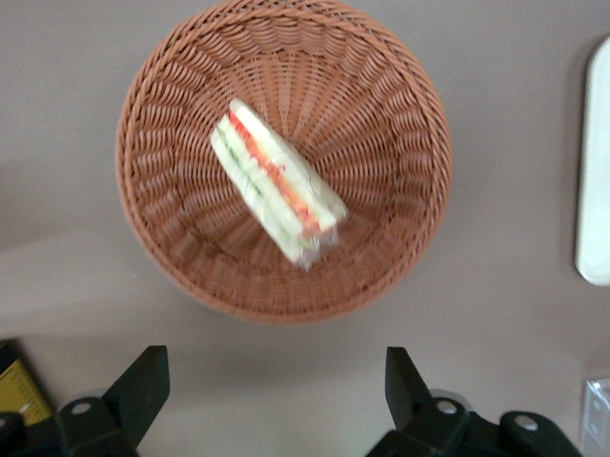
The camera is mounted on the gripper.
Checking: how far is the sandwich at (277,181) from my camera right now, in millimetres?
Approximately 284 mm.

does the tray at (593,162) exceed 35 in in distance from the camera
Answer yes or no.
no

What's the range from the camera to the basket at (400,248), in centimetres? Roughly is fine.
36 cm, roughly.

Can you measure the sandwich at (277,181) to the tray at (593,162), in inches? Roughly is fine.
Close to 13 in.

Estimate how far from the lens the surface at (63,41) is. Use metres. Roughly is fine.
It's 0.33 m away.

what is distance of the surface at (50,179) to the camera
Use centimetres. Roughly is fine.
It's about 38 cm away.

